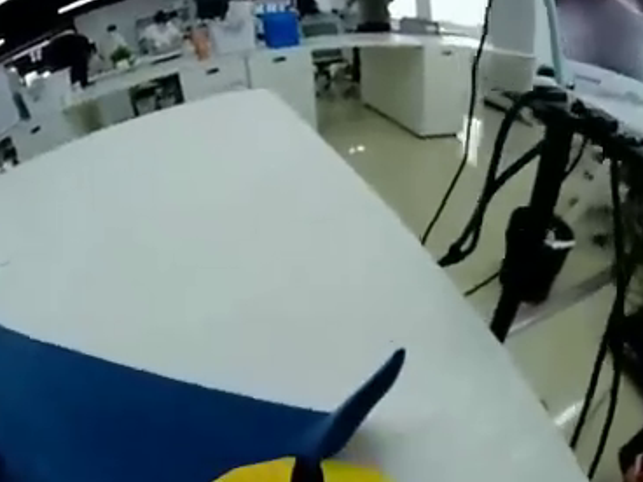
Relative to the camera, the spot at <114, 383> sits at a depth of 0.206 meters.
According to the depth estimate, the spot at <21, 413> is 0.179 meters from the camera.
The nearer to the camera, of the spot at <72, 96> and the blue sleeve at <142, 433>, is the blue sleeve at <142, 433>.
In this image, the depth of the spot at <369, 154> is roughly 2.505 meters.
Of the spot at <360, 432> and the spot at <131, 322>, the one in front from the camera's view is the spot at <360, 432>.
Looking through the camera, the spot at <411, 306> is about 0.257 meters away.
